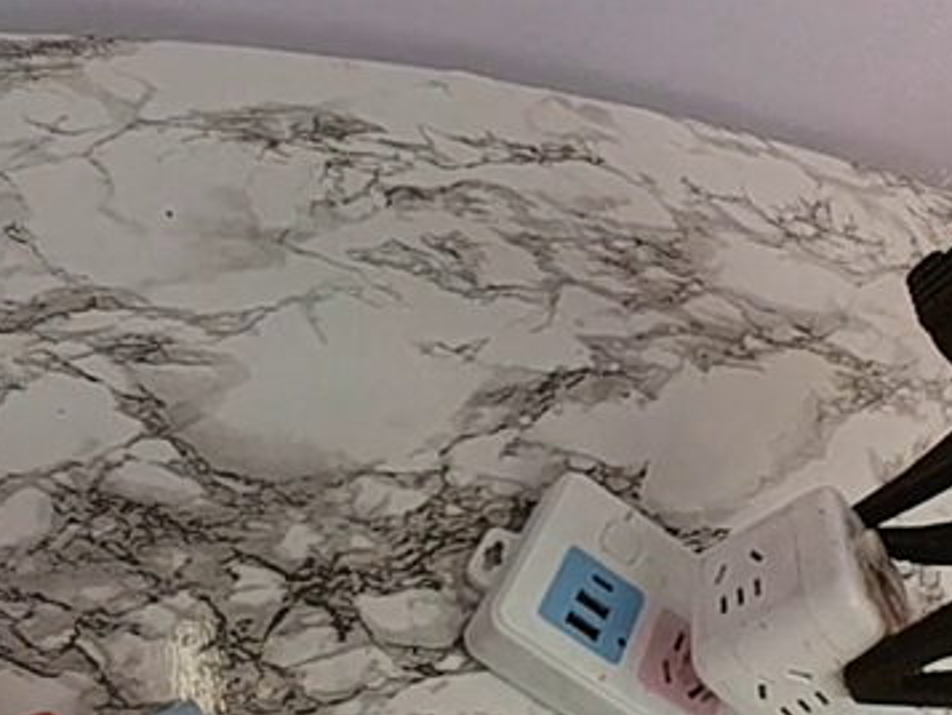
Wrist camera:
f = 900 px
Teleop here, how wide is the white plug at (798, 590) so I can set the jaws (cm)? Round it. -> Close to 7 cm.
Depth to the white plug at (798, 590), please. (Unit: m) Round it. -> It's 0.25 m away.
